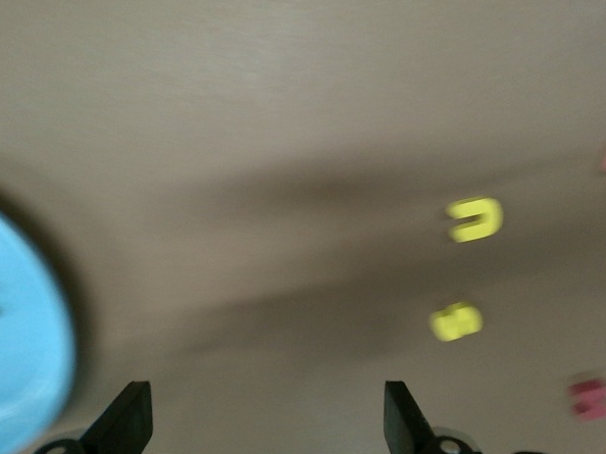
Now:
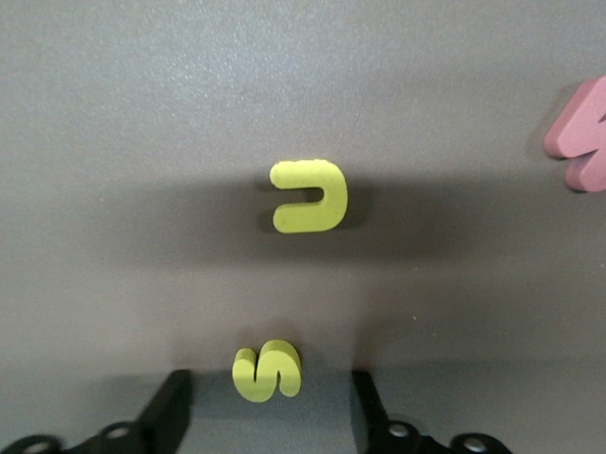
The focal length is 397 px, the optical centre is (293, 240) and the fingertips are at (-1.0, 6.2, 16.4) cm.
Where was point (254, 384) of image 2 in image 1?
[446, 331]
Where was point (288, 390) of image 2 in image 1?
[470, 330]
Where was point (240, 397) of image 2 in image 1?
[436, 339]
